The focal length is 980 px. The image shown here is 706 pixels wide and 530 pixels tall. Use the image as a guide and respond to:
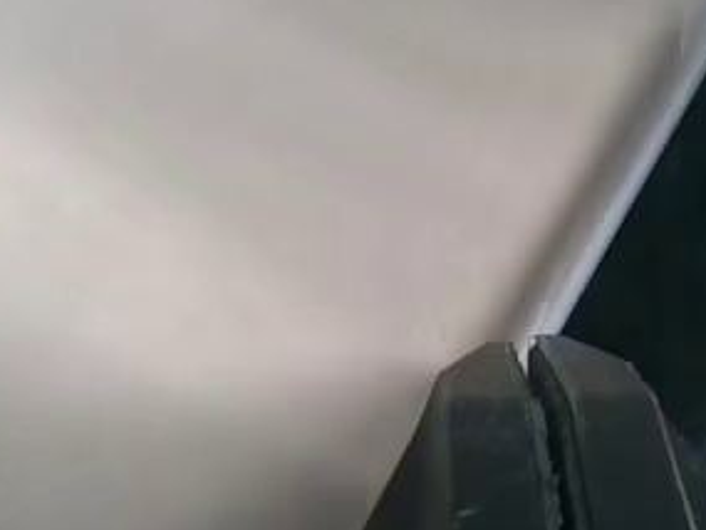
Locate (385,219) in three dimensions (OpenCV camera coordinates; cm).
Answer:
(0.5, -0.6, 13.4)

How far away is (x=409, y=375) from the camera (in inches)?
4.69

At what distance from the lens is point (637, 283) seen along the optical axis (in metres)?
0.131

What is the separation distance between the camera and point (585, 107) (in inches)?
5.96

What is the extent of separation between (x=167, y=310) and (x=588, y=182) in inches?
2.49

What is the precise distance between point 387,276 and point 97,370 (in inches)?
1.49

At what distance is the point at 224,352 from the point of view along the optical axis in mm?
118

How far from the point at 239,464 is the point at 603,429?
50 mm

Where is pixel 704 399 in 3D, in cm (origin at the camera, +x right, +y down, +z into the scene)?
(4.5, 1.7, 12.1)

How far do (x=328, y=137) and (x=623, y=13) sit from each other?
6.0 cm

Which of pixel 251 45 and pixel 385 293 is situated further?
pixel 251 45

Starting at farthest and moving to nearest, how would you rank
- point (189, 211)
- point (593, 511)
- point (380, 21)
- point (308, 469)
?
point (380, 21) > point (189, 211) > point (308, 469) > point (593, 511)

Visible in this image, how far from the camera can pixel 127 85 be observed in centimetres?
14.2

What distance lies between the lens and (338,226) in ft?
0.433

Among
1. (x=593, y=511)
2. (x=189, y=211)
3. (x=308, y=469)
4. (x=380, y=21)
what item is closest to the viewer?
(x=593, y=511)

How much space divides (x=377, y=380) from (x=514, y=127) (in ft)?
0.164

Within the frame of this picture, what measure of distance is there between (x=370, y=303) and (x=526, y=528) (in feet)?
0.208

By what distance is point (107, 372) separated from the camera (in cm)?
11.4

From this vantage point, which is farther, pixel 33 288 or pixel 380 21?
pixel 380 21

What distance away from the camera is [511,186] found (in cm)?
14.0

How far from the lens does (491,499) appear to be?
6.6 centimetres

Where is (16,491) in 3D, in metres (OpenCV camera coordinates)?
(-0.035, 0.024, 0.105)

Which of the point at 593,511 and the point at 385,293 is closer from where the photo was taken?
the point at 593,511
